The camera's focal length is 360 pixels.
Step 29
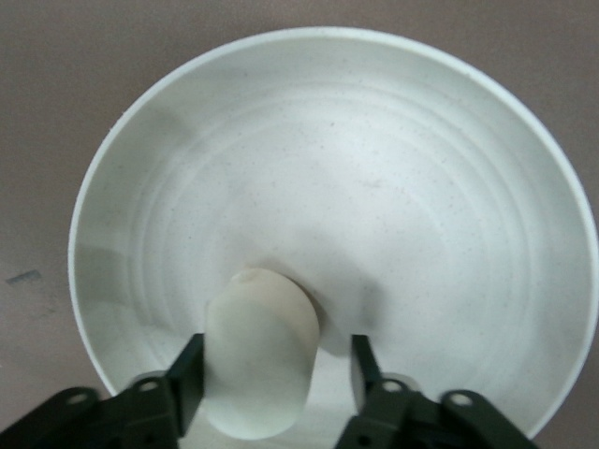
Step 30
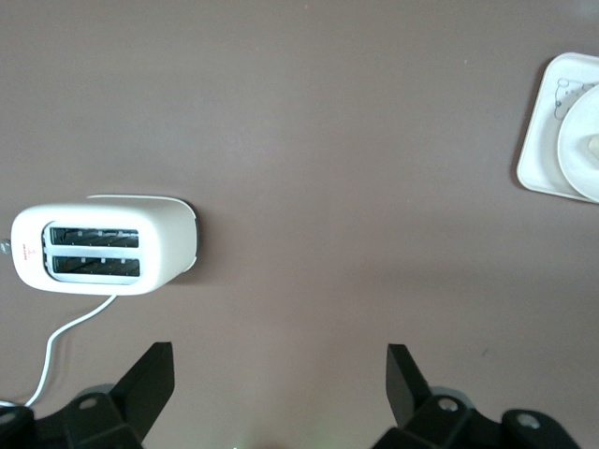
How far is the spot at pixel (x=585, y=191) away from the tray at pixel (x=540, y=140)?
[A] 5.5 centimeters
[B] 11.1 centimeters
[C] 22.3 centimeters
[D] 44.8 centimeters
B
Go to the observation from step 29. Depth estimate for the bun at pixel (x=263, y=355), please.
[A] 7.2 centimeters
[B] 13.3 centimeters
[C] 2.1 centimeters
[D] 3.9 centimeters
B
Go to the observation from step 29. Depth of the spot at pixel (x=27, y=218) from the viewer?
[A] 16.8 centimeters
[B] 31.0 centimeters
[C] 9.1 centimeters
A
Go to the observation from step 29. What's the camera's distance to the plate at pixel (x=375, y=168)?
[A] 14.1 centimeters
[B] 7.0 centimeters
A
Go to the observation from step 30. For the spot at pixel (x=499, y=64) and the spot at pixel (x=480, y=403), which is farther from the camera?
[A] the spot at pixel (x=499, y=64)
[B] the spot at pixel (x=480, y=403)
B
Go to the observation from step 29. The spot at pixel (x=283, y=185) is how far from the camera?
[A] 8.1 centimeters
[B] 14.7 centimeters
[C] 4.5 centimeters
B
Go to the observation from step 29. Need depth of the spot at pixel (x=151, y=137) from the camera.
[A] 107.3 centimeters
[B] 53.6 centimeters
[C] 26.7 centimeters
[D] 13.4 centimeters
D
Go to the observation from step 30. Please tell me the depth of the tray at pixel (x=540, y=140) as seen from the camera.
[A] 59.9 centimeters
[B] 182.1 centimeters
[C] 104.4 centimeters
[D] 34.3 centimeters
A
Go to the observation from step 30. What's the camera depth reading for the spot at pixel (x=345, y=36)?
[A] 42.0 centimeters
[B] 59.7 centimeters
B
